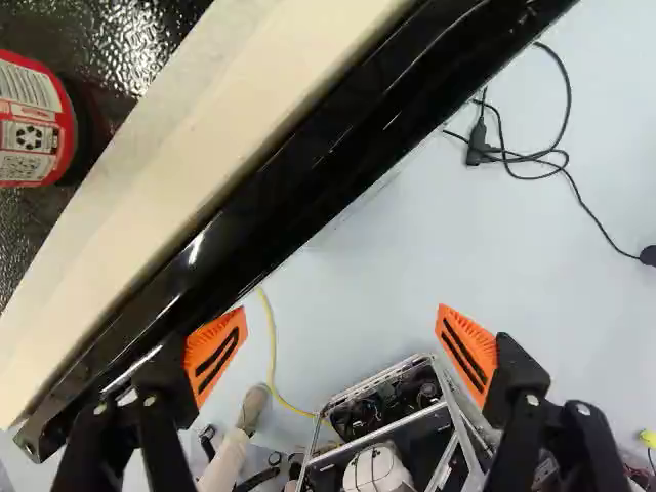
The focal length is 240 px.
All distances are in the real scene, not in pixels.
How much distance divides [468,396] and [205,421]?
4.161 feet

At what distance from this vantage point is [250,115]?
10.2 centimetres

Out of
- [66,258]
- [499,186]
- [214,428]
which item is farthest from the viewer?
[214,428]

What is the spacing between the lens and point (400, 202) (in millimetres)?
874

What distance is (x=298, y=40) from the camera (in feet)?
0.30

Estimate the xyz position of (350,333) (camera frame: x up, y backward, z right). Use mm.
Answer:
(-318, -1010, 51)

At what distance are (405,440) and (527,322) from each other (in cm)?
62.6

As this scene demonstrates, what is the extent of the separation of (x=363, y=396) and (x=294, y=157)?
1.07m

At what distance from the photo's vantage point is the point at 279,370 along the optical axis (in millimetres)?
1090

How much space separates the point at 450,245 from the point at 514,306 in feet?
1.10

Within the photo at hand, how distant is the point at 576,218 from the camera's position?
2.652 feet

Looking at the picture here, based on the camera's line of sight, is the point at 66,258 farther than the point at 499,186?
No

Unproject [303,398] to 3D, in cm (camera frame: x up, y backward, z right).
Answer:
(-64.5, -111.2, -15.4)

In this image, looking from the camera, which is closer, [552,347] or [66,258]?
[66,258]

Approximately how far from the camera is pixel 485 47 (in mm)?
97

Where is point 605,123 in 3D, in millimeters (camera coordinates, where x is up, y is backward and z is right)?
(417, -732, 836)

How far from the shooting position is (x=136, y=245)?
0.13 m

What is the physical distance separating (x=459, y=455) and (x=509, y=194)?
778 millimetres

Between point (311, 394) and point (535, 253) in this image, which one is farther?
point (311, 394)

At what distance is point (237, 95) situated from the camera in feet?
0.33

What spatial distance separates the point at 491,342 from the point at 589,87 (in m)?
1.06

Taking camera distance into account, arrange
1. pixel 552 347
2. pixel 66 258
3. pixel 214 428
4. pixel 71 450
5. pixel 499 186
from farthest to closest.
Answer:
pixel 214 428 > pixel 552 347 > pixel 499 186 > pixel 66 258 > pixel 71 450

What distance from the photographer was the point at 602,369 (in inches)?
36.00
